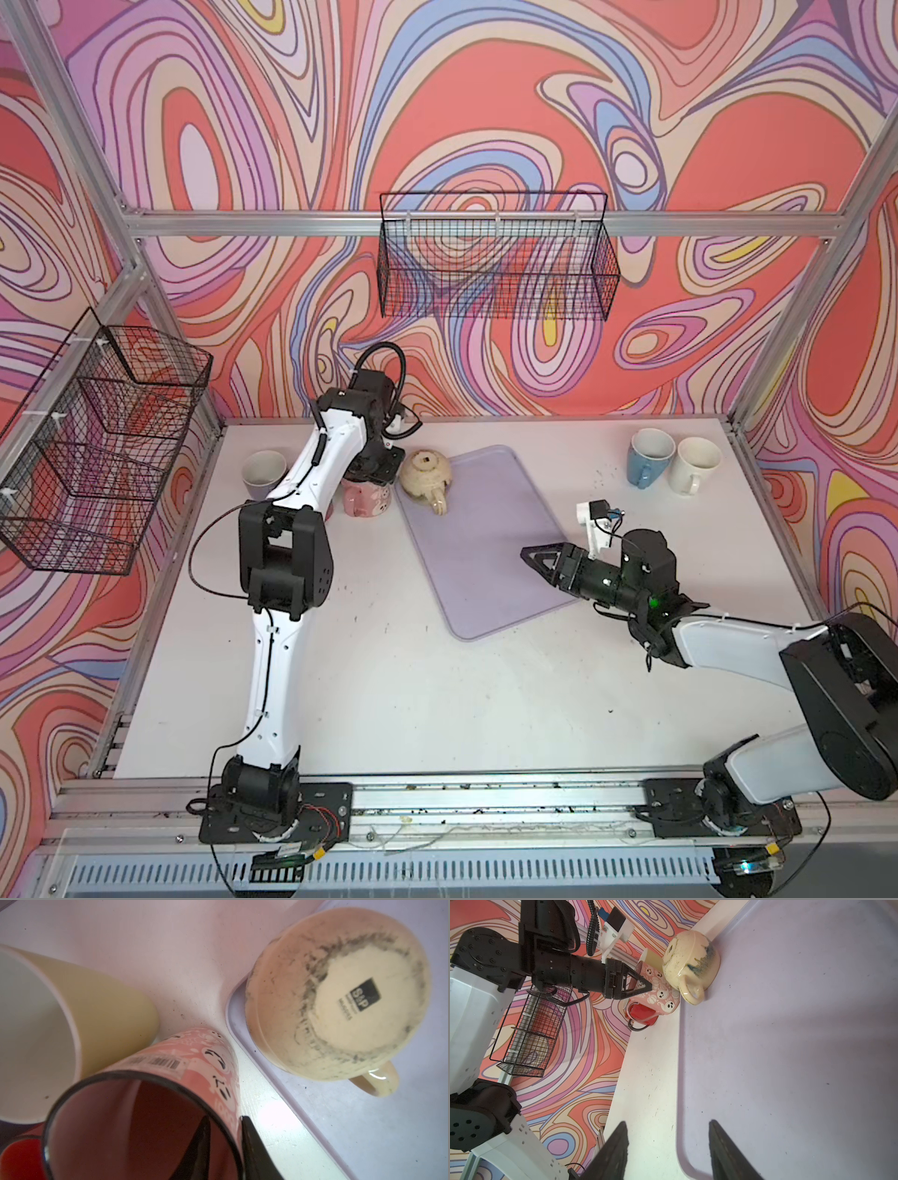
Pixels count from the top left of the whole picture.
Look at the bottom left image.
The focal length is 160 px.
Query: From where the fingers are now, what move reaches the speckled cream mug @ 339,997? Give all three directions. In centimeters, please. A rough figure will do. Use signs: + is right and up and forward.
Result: (5, 7, 1)
